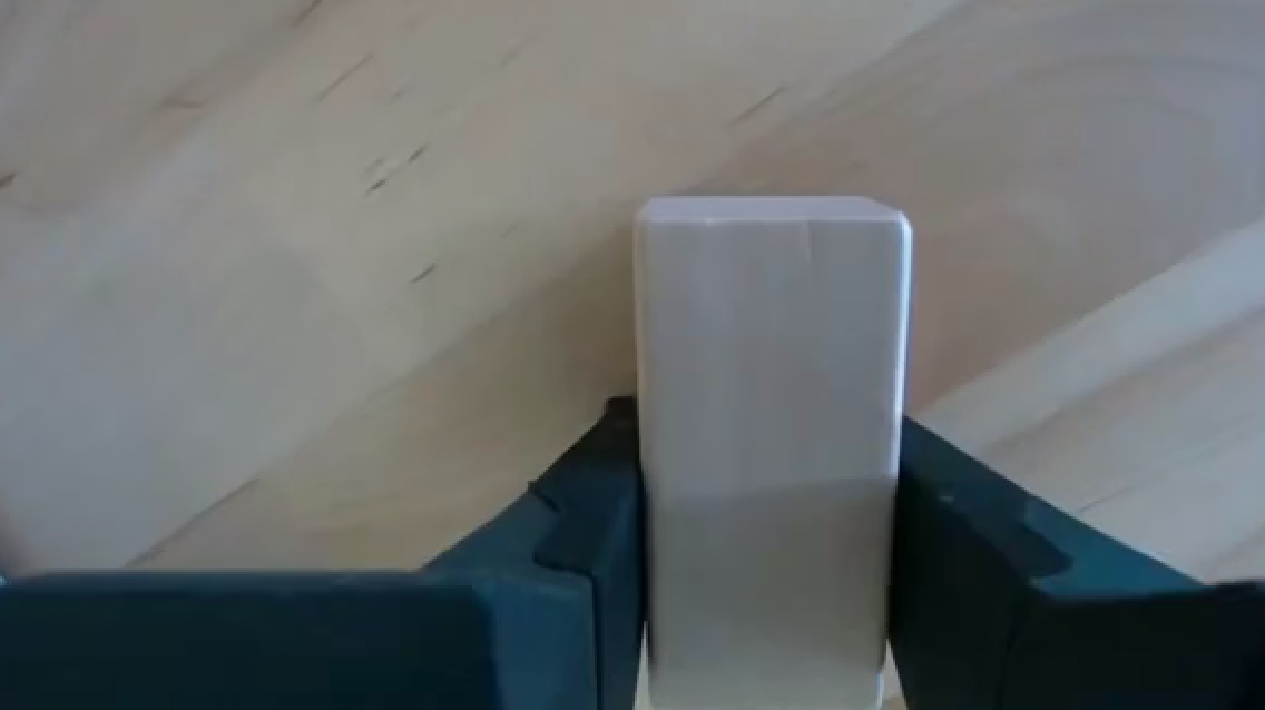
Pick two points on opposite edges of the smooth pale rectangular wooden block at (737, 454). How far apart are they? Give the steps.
Physical size: about 2.5 cm
Edges: (642, 454), (896, 454)
Apparent size = 896 - 642 = 254 px
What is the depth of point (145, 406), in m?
0.104
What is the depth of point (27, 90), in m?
0.093
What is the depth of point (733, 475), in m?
0.069
